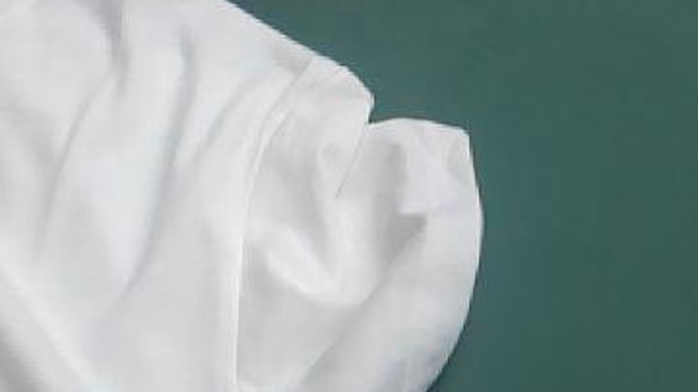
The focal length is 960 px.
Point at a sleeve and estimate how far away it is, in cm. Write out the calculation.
Position in the image: (361, 233)
Endpoints: (241, 279), (461, 328)
Span in pixels = √((461 - 241)² + (328 - 279)²) = 225 px
Physical span ≈ 9.8 cm
Depth = focal length × physical span / span in pixels = 960 × 9.8 / 225 = 41.8 cm
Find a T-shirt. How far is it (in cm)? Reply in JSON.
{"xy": [86, 233], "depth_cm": 42.4}
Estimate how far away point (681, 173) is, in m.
0.46
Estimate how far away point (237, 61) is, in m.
0.47
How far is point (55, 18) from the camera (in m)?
0.48
